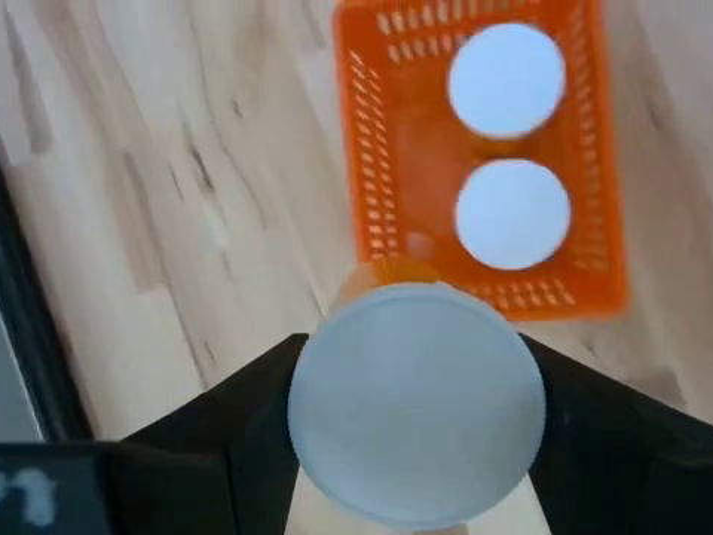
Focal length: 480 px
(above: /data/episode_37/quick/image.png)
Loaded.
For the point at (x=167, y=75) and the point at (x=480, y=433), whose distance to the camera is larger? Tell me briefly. The point at (x=167, y=75), by depth.
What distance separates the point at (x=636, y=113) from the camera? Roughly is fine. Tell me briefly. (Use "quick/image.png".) The depth is 0.24m.
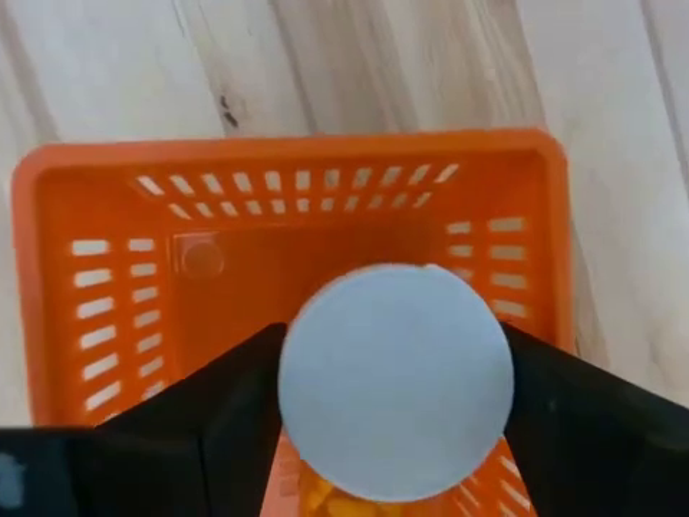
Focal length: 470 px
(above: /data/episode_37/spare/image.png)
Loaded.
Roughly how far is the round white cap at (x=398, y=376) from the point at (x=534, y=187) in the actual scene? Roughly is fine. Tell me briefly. Approximately 0.05m.
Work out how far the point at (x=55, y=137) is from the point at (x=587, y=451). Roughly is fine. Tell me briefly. It comes to 0.16m.
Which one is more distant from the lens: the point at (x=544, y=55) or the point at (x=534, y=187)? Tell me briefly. My answer is the point at (x=544, y=55).
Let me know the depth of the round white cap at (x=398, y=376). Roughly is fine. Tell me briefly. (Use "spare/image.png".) Estimated at 0.08m.
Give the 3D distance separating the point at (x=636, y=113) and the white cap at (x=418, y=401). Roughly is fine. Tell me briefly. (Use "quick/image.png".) It comes to 0.23m.
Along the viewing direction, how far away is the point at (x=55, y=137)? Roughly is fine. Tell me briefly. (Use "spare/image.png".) I'd say 0.14m.
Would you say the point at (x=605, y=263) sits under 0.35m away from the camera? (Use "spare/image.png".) yes
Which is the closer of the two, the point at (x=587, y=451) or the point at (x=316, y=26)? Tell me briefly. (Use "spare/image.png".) Pretty sure it's the point at (x=587, y=451).
